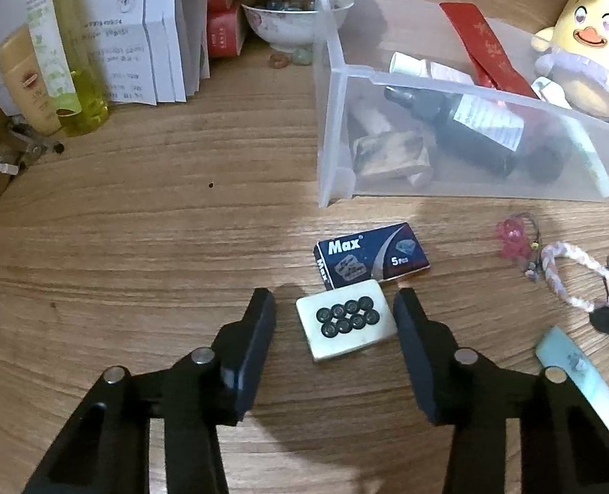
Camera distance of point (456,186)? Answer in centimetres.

16.0 centimetres.

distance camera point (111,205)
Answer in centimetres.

16.0 centimetres.

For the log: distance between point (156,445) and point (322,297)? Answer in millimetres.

96 millimetres.

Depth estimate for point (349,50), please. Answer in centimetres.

22.7 centimetres.

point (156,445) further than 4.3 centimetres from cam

Yes.

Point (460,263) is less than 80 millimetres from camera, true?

No.

